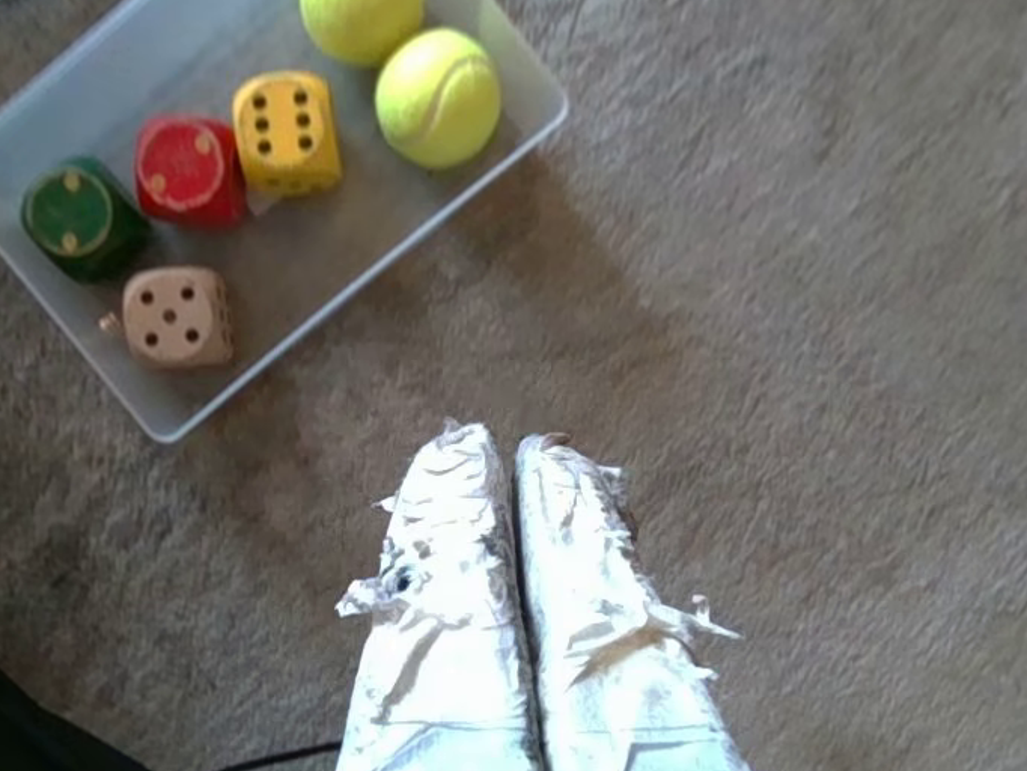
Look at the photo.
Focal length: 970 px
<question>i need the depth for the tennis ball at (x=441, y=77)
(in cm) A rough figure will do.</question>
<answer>About 48 cm from the camera.</answer>
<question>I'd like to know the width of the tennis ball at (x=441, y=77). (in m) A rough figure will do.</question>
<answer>I'd put it at 0.06 m.</answer>
